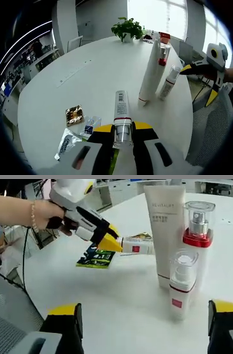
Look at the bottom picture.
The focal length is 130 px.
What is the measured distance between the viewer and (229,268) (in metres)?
0.227

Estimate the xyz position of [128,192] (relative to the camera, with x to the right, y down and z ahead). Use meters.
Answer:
(0.196, -1.546, 2.501)

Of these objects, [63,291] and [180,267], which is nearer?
[180,267]

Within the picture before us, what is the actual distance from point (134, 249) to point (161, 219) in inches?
4.38

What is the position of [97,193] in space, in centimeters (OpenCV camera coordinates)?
(-61.7, -202.8, 340.4)

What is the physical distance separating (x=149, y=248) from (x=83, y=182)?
0.602ft

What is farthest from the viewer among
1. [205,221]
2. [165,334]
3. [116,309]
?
[116,309]

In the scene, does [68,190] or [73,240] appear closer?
[68,190]

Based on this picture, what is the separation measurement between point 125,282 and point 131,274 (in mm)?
26

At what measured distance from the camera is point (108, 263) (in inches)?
14.39

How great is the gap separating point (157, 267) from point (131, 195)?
271.3 cm

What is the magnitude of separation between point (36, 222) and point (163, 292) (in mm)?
284

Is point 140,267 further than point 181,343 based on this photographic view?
Yes

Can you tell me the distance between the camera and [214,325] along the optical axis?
0.070m

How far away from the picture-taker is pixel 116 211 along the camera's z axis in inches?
29.92

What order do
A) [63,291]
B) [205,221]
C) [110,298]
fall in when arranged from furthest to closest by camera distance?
[63,291] → [110,298] → [205,221]

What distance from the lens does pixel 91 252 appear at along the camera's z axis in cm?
42.8

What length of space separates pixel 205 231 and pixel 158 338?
169 millimetres

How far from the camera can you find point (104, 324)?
0.227 m

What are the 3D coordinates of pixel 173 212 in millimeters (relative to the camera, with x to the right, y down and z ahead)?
(73, -70, 154)

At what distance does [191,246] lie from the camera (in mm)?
145

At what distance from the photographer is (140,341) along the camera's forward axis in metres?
0.186

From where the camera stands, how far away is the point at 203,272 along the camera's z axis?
0.521 feet
